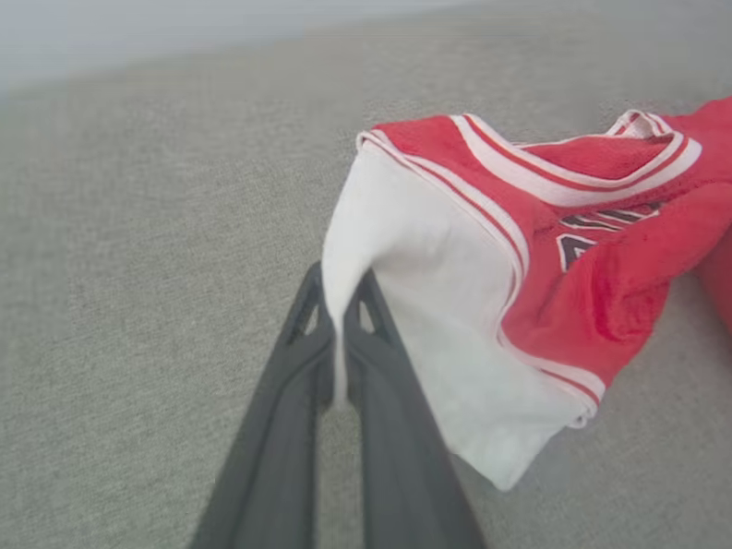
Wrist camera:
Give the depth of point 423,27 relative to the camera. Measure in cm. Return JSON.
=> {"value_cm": 37.5}
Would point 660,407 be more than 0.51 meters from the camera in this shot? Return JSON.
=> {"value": false}
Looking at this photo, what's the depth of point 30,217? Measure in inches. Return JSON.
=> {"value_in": 9.5}
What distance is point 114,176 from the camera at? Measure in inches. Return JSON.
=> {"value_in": 10.2}
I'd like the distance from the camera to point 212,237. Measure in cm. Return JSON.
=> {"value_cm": 23.8}
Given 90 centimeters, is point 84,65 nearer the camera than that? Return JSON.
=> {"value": true}
